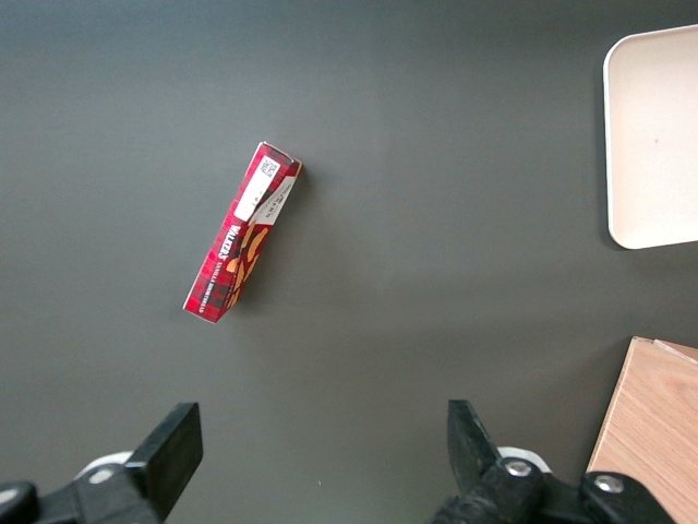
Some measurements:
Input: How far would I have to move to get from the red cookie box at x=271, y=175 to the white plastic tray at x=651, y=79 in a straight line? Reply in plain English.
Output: The distance is about 19.0 inches.
